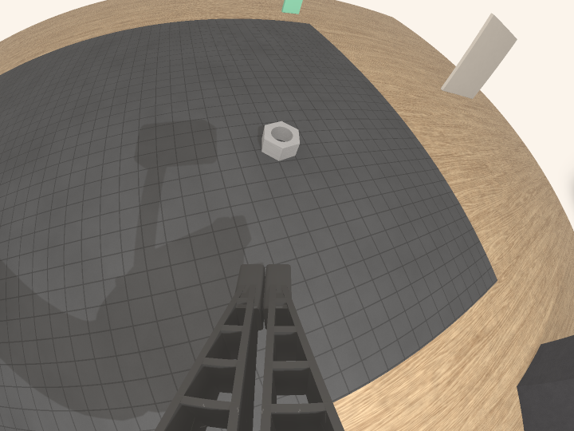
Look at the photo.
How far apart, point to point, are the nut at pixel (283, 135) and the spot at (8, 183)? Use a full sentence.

The segment joining the nut at pixel (283, 135) and the spot at (8, 183) has a length of 30.2 centimetres.

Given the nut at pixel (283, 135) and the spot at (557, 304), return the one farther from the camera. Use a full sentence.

Measured from the camera, the farther of the nut at pixel (283, 135) and the spot at (557, 304) is the spot at (557, 304).

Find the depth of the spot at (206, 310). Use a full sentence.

From where the picture was taken, the spot at (206, 310) is about 15.3 centimetres away.

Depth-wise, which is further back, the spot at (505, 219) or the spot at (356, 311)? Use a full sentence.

Measured from the camera, the farther of the spot at (505, 219) and the spot at (356, 311) is the spot at (505, 219).

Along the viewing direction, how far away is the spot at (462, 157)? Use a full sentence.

From the lens, the spot at (462, 157) is about 165.5 centimetres away.

